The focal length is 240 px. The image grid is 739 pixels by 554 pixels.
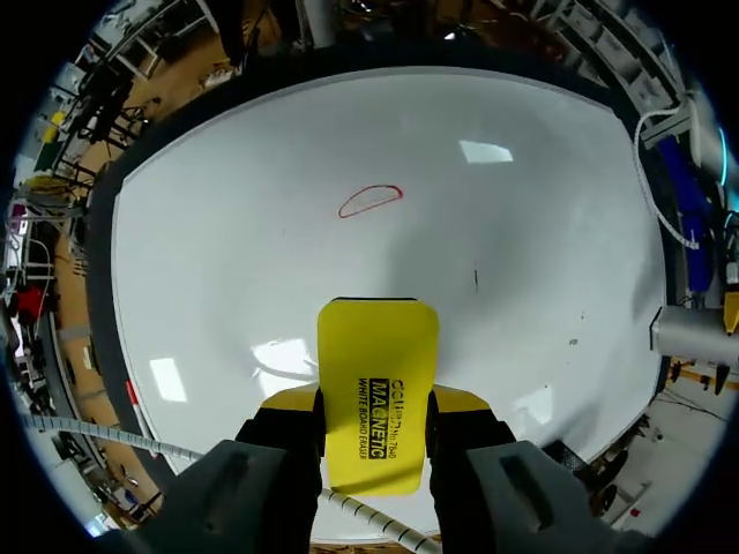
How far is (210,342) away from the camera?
0.191 metres

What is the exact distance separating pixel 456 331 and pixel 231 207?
0.759 feet

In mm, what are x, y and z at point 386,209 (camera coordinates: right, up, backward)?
(8, 59, -192)

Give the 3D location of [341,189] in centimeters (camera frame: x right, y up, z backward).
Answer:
(-2.9, 7.7, -19.2)

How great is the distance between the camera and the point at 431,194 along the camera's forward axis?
0.629 feet

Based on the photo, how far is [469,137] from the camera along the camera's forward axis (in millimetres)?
191

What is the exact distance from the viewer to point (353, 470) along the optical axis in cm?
8.4

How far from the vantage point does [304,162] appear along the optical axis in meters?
0.192

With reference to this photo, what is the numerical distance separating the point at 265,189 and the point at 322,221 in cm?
6.6

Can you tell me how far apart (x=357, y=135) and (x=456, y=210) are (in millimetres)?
112

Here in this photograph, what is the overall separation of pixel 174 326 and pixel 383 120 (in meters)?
0.297

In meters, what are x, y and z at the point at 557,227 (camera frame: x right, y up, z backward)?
(0.183, 0.055, -0.191)

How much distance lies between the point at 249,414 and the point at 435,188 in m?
0.273

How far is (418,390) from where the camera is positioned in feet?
0.286

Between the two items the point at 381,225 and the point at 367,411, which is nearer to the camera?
the point at 367,411

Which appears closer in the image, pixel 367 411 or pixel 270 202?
pixel 367 411

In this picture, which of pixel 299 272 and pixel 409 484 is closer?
pixel 409 484

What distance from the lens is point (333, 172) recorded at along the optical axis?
192mm

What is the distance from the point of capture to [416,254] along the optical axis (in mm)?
192

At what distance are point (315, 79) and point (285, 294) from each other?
0.234 m

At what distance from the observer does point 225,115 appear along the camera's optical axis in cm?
19.3
